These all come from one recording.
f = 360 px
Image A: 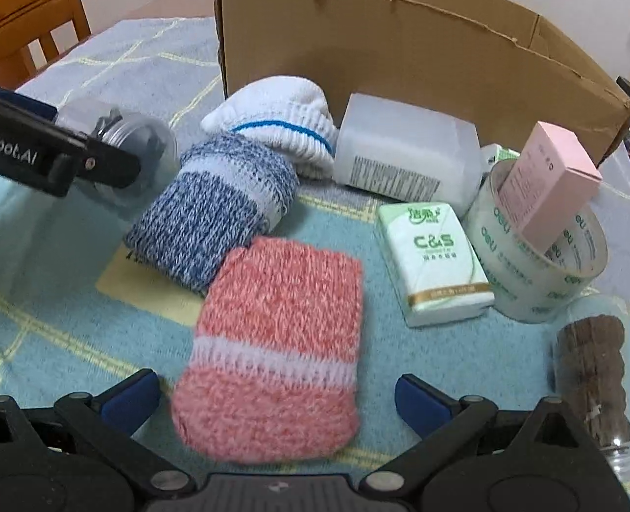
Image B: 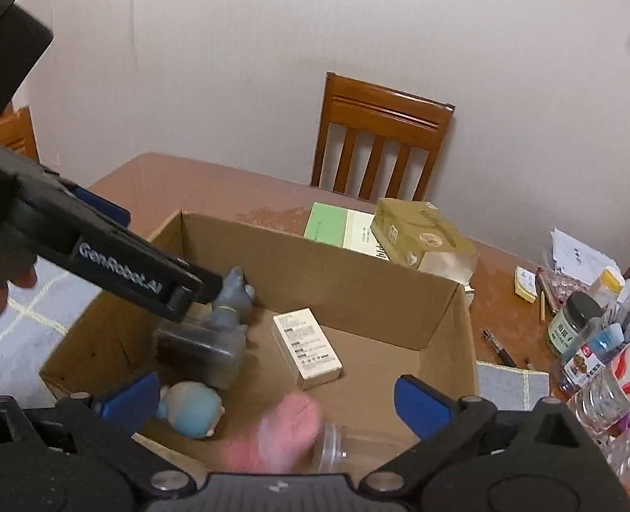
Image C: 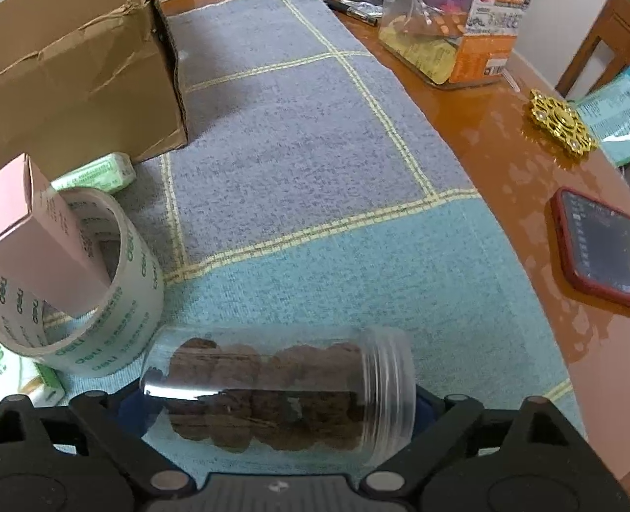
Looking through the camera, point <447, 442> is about 0.067 m away.
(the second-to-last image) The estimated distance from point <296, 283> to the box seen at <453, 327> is 0.159 m.
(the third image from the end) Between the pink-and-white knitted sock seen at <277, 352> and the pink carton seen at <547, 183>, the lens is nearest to the pink-and-white knitted sock.
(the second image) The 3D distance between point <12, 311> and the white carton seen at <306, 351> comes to 0.354 m.
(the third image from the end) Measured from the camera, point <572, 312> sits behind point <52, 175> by 0.093 m.
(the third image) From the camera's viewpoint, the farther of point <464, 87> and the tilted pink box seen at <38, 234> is point <464, 87>.
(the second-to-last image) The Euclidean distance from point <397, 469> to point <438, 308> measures 0.305 m.
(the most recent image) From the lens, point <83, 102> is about 0.148 m away.
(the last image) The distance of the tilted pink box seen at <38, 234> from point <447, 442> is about 0.146 m.
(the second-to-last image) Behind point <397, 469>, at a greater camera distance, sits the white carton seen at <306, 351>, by 0.278 m.
